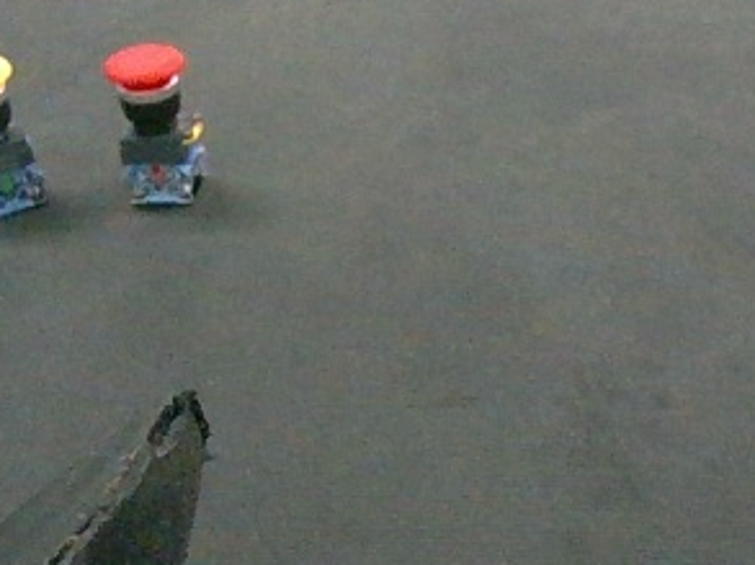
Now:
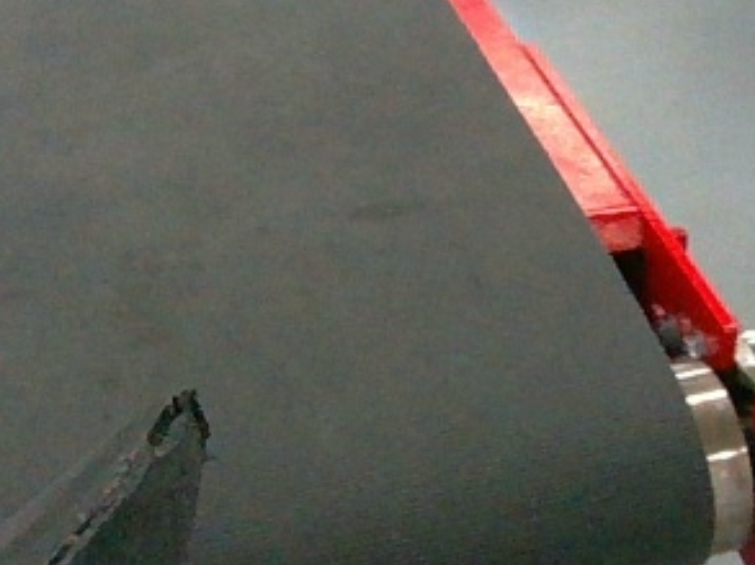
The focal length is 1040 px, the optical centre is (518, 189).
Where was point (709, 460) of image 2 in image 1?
out of view
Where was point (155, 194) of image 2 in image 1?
[600, 288]
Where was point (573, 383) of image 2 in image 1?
out of view
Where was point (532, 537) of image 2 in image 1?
out of view
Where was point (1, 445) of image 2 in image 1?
out of view
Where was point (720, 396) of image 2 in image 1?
out of view
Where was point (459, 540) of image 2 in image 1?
out of view
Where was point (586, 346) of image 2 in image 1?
out of view
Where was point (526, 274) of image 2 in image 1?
out of view
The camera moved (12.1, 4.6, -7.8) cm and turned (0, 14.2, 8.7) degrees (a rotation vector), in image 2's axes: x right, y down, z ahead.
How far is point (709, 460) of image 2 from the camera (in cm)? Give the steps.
In image 1: out of view, so can't triangulate
Depth by eye ~ 42.8 cm
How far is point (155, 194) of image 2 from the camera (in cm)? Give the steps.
In image 1: (600, 288)
Lens distortion: small
Without the rotation = (600, 288) rotated by (0, -14.2, -8.7) degrees = (356, 295)
Disparity in x = 356 - 155 = 201 px
Pixels from centre = 356 - 518 = -162 px
Depth = (focal length * move right - pixels from centre * move ahead) / disparity = (1040 * 12.1 - (-162) * (-7.8)) / 201 = (12584 - 1263.6) / 201 = 11320.4 / 201 = 56.3 cm
